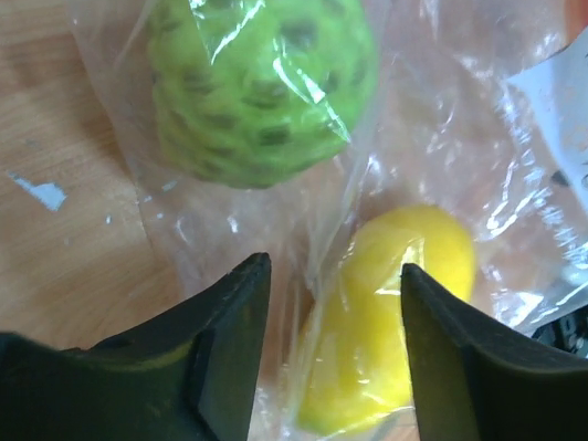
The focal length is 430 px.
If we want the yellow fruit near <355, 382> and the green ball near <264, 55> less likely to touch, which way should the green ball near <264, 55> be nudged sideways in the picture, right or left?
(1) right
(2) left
(2)
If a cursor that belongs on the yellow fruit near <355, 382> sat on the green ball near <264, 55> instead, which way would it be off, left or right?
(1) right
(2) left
(2)
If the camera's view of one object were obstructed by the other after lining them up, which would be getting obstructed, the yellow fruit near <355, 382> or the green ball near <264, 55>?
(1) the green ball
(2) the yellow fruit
(2)
